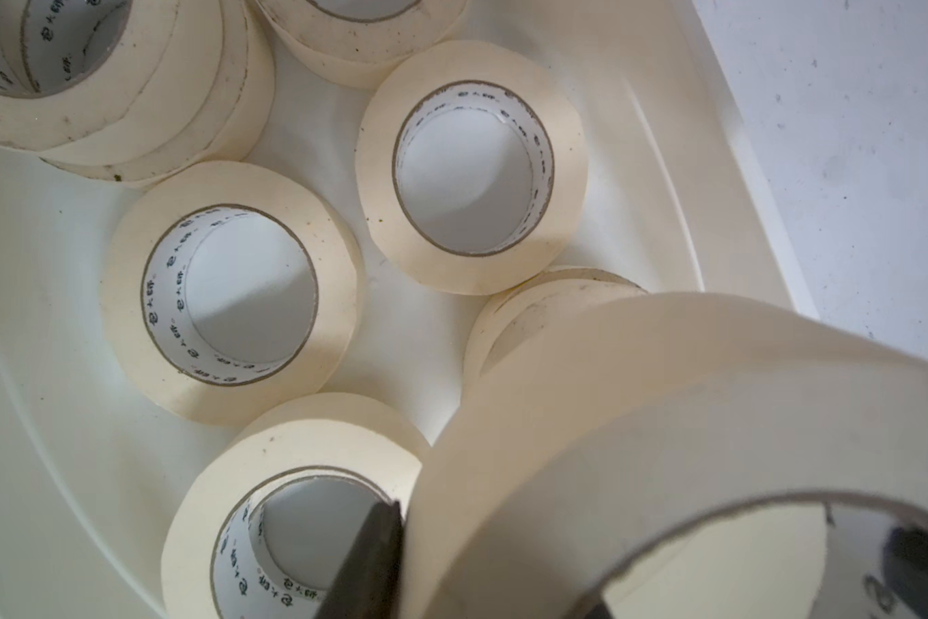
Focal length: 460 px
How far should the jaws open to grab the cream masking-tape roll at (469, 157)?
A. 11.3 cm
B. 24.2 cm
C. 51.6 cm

A

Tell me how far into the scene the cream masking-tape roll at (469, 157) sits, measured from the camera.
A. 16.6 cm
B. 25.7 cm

B

